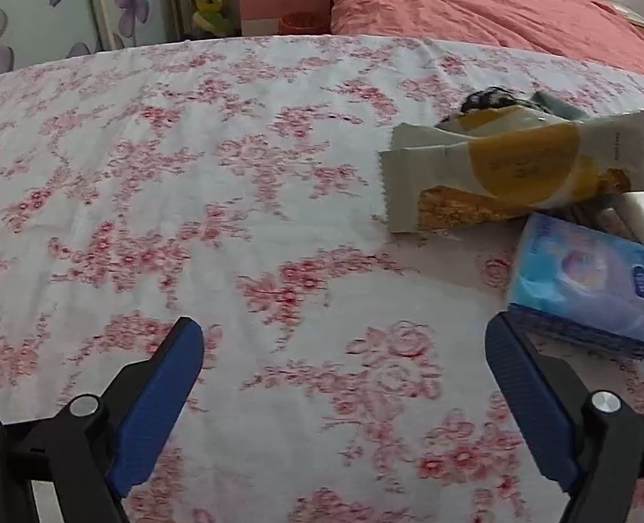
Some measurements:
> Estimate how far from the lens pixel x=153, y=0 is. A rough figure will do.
160 cm
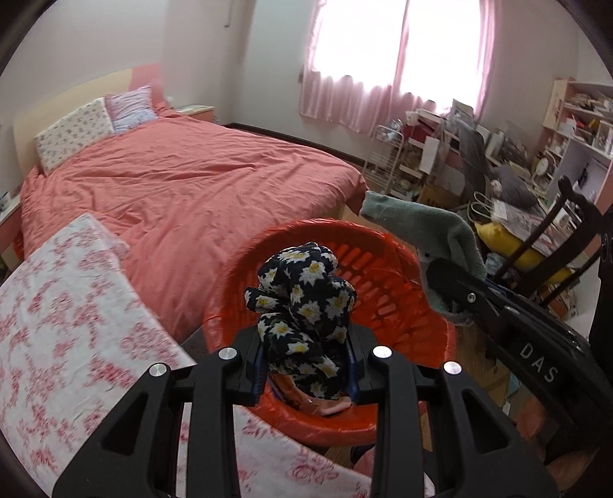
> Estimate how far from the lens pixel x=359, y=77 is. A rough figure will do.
177 cm
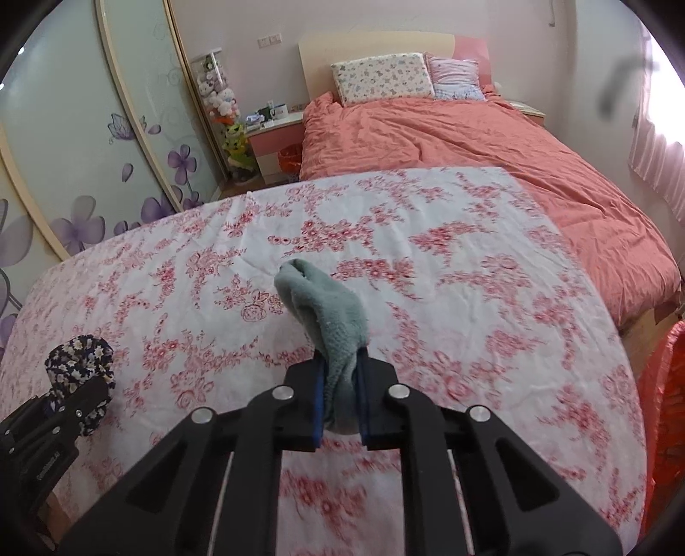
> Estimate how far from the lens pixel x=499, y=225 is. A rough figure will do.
21 cm
